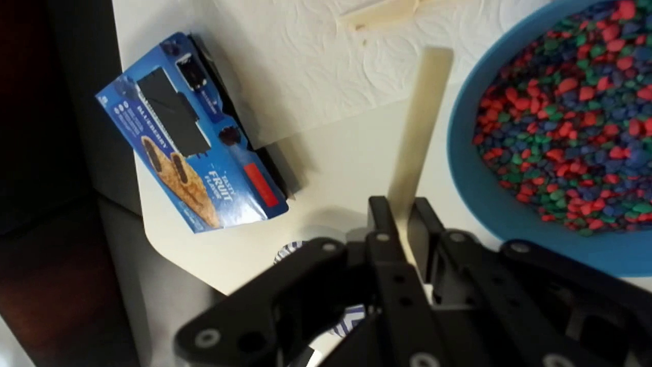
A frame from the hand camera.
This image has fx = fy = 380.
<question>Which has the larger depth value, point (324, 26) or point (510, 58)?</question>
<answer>Point (324, 26).</answer>
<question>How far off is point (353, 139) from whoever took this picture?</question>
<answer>13.8 inches.</answer>
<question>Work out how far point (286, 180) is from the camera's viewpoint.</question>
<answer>16.5 inches.</answer>
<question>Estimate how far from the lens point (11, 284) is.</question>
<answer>43.4 inches.</answer>
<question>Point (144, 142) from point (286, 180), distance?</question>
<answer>6.5 inches.</answer>
